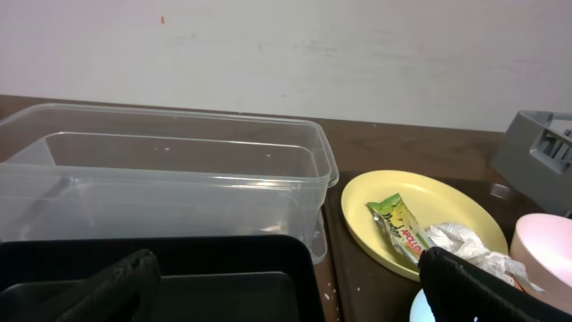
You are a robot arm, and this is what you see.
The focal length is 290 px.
To reach the pink bowl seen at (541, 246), the hand has to go right.
Lining up the fingers on the black tray seen at (237, 278) means moving them 5 cm left and 14 cm down.
From the end effector fingertips to the snack wrapper seen at (394, 218) it is 27 cm.
The remaining forward travel before the fingers are even with the pink bowl is 18 cm.
